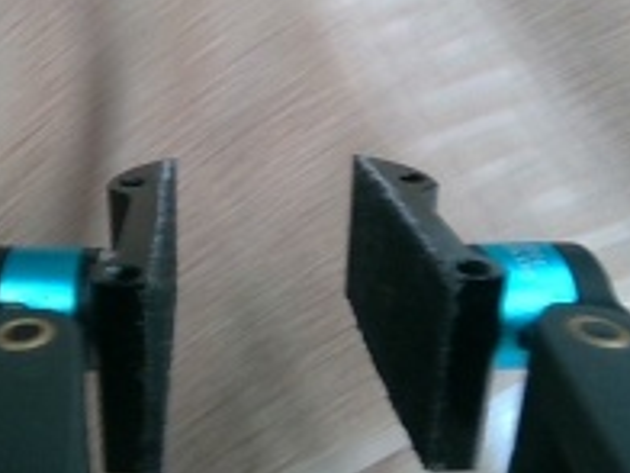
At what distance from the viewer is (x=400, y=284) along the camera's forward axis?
9.1 centimetres

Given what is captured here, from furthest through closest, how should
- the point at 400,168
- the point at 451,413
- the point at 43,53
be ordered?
1. the point at 43,53
2. the point at 400,168
3. the point at 451,413

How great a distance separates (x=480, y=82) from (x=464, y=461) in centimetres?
12.3

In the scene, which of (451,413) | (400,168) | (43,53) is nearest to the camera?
(451,413)

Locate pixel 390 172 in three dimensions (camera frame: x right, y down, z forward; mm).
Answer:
(11, -10, 106)

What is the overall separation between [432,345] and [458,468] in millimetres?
15

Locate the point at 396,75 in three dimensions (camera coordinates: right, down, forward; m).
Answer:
(0.020, -0.041, 0.184)

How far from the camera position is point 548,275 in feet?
0.274

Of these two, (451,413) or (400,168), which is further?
(400,168)

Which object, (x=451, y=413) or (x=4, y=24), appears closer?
(x=451, y=413)

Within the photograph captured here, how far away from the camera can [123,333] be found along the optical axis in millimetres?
76

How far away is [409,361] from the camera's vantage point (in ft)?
0.293

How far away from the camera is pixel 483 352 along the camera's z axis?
0.081 metres

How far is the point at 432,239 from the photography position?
0.085 meters

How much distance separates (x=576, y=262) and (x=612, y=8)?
13.6 cm

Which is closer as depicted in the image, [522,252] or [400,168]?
[522,252]

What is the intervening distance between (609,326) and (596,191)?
11.0 centimetres

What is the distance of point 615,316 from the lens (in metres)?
0.078

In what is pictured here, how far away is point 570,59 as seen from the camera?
192mm

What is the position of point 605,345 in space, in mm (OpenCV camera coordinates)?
(27, 10, 73)

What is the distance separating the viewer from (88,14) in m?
0.178

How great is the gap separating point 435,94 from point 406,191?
93 millimetres
